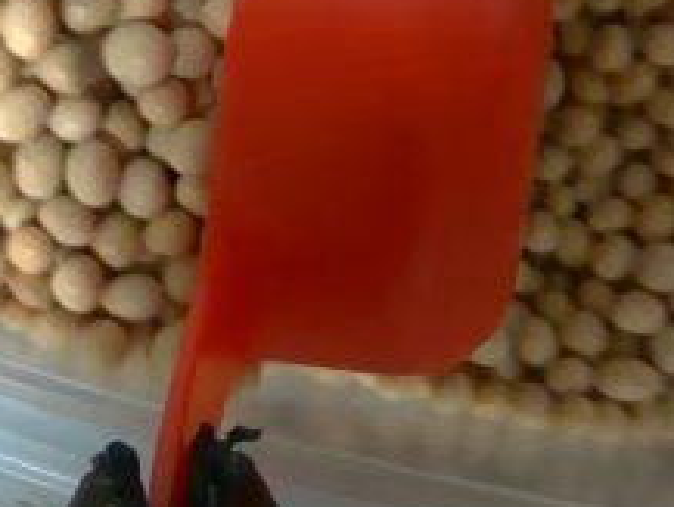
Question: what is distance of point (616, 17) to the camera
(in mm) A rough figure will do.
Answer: That's 136 mm.

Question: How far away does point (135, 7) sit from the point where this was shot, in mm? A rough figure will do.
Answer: Depth: 115 mm.

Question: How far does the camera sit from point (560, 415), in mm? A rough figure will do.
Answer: Roughly 142 mm.

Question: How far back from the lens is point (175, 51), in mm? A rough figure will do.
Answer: I'd estimate 115 mm.

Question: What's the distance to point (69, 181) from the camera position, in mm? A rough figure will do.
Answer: 113 mm, roughly.

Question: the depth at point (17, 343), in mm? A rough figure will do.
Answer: 111 mm or so.

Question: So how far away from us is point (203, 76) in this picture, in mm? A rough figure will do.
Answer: It's about 117 mm away.

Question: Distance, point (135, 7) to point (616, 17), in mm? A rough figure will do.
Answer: 62 mm

